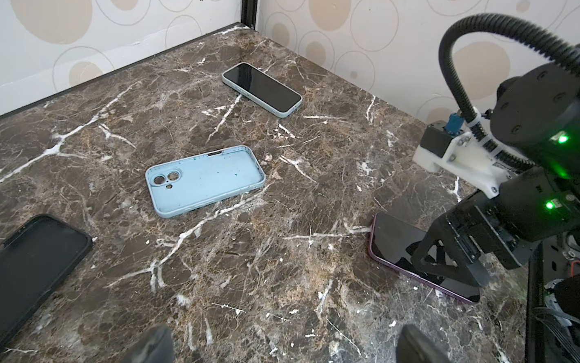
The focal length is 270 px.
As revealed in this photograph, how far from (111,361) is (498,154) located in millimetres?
405

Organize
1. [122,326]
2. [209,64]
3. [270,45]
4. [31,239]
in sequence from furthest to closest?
[270,45] > [209,64] > [31,239] > [122,326]

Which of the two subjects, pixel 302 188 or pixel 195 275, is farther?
pixel 302 188

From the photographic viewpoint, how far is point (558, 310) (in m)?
0.338

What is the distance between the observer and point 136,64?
0.510 metres

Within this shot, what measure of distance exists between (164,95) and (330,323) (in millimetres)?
418

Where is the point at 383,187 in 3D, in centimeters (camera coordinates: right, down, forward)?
(14.7, 0.8, 43.7)

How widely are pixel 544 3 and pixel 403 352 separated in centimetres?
60.7

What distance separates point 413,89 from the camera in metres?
0.621

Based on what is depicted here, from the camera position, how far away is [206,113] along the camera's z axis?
461 mm

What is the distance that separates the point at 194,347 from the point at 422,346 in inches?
9.59

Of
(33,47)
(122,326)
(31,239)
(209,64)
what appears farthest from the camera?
(209,64)

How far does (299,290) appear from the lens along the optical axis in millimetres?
312

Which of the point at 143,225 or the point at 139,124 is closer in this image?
the point at 143,225

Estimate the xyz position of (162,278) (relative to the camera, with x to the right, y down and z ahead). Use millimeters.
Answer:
(-137, 97, 290)

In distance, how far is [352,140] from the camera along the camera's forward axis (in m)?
0.494

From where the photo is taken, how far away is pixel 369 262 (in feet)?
1.155

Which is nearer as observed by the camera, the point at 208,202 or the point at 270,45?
the point at 208,202

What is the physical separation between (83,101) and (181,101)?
145 millimetres

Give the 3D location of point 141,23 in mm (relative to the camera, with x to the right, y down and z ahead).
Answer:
(-284, -283, 519)

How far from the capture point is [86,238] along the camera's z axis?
11.58 inches

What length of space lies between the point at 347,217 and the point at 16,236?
38.3cm

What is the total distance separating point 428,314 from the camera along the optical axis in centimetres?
32.6
